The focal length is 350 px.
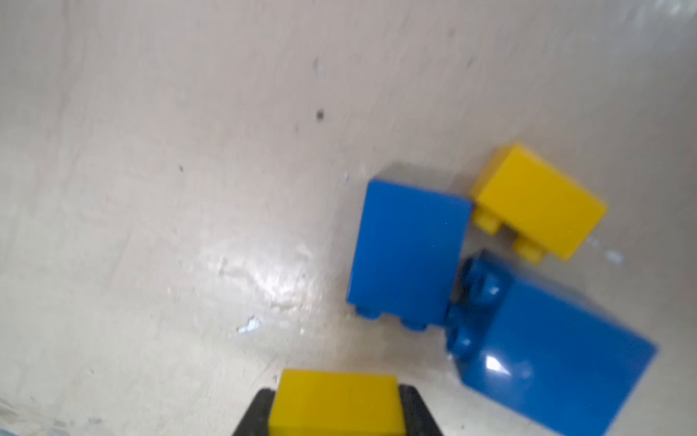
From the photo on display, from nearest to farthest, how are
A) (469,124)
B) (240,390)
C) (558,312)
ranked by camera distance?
(558,312), (469,124), (240,390)

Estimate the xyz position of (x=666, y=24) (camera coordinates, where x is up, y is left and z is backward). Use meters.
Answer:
(0.055, -0.096, -0.109)

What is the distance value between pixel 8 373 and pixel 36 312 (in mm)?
33

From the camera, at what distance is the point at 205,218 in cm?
13.4

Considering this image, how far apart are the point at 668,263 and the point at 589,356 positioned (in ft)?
0.175

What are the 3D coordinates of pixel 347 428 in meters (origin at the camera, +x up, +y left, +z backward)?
(-0.044, 0.000, -0.080)

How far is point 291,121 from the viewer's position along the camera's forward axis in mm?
125

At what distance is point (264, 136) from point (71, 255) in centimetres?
9.6

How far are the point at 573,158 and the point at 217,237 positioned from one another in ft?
0.417

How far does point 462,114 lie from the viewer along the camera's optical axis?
11.9cm

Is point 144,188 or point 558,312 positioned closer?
point 558,312

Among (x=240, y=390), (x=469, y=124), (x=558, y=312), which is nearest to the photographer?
(x=558, y=312)

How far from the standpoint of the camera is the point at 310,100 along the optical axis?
0.123 metres

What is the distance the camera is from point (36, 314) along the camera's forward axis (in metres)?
0.148

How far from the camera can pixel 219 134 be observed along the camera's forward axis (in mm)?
129

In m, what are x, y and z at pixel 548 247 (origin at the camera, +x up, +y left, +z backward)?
(-0.008, -0.058, -0.106)

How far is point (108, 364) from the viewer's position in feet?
0.484

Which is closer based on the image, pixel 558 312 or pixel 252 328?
pixel 558 312

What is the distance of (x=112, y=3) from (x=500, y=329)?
166 mm

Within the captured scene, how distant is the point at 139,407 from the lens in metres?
0.149

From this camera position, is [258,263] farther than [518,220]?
Yes

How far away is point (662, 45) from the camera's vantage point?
0.361 feet

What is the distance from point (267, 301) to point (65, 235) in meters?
0.089
